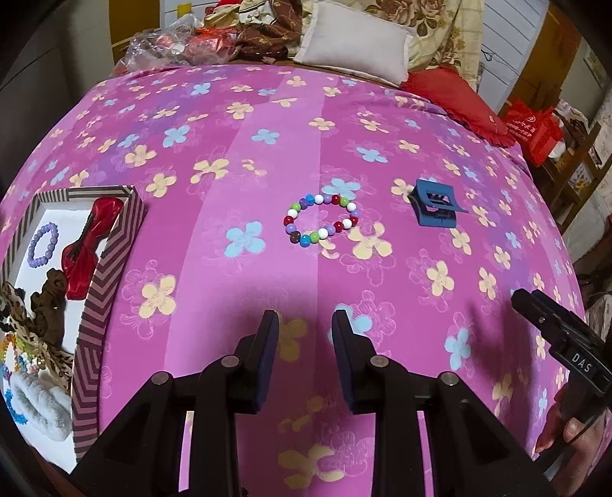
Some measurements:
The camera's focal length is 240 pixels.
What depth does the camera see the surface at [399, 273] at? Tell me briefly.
Approximately 20.9 cm.
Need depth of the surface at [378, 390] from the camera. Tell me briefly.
6.4 cm from the camera.
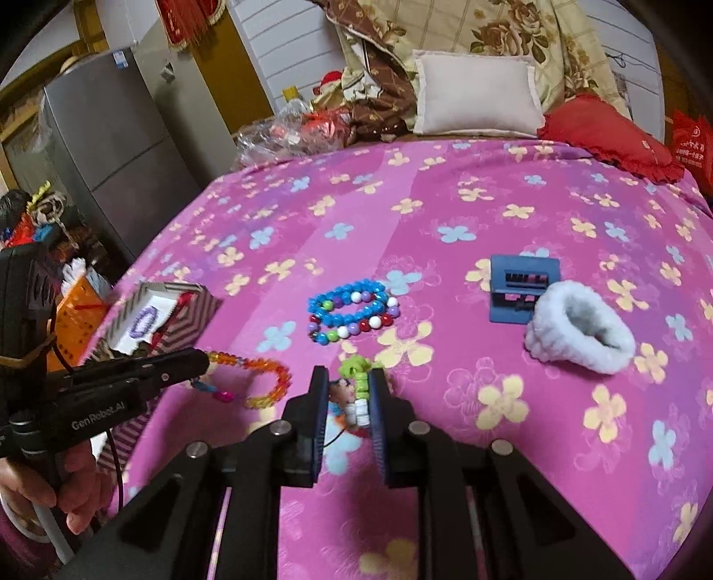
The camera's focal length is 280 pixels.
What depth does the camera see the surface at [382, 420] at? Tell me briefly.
Approximately 8.3 cm.
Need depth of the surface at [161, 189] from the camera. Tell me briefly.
108.5 cm from the camera.
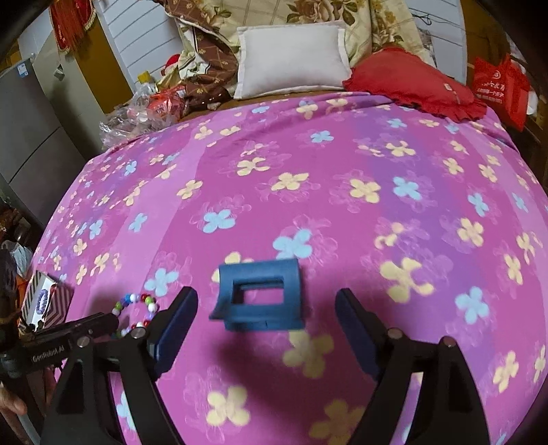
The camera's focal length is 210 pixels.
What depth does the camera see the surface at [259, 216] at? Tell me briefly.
Approximately 22.0 cm.
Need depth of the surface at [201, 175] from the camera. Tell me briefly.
29.9 cm from the camera.
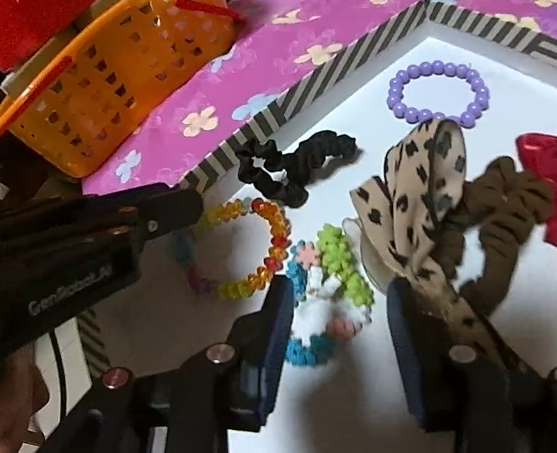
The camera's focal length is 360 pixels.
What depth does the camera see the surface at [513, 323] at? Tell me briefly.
Approximately 12.4 cm.
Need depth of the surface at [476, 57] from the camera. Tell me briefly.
20.3 cm from the camera.
